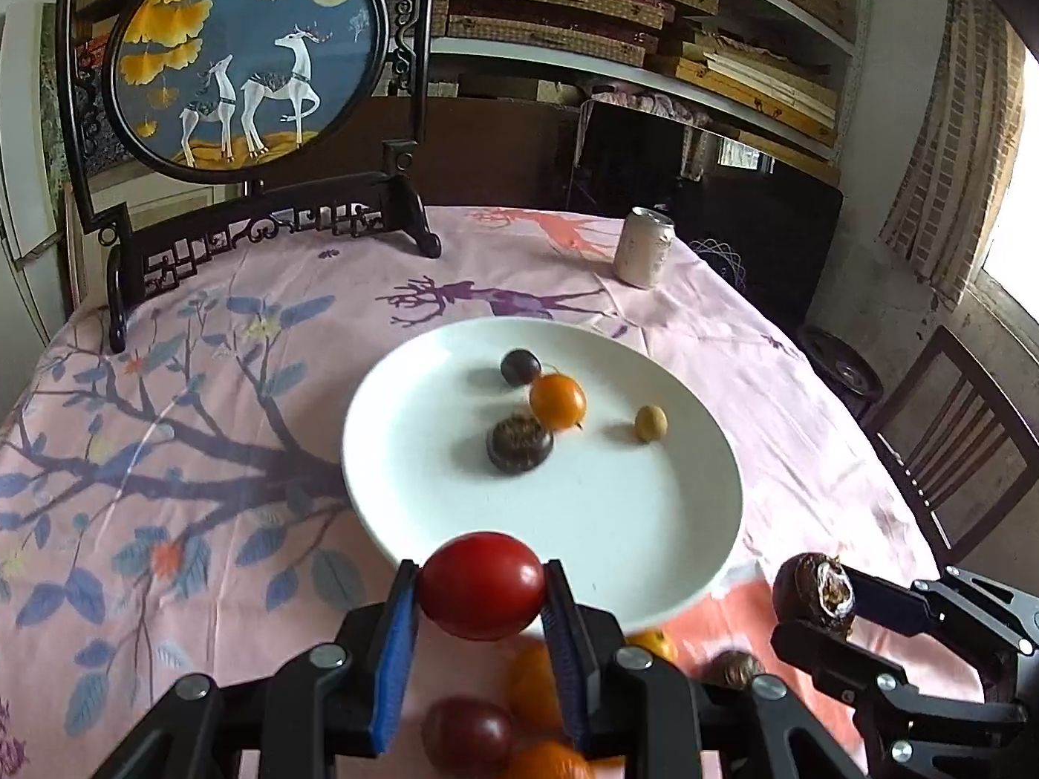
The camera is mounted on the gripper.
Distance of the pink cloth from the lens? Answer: 23.8 cm
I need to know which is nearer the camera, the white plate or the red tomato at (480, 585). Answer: The red tomato
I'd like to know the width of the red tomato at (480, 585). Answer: 3.2 cm
